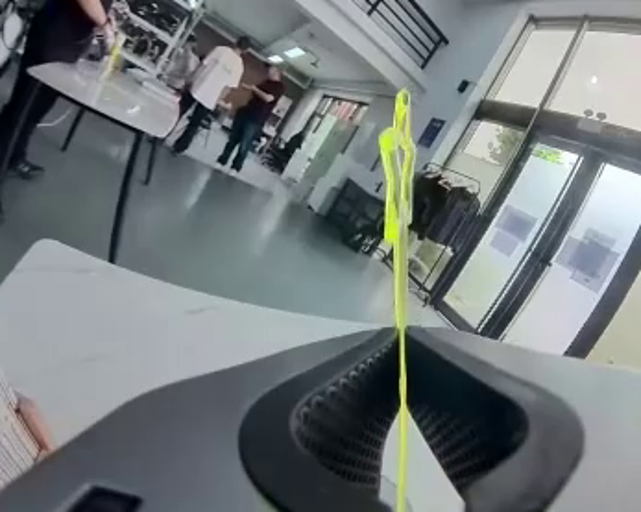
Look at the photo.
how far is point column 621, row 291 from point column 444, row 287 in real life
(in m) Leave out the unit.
1.81
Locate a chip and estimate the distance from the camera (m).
not in the image
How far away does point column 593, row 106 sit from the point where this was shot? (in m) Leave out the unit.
1.78
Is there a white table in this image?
yep
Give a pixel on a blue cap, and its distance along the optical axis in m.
blue cap not found
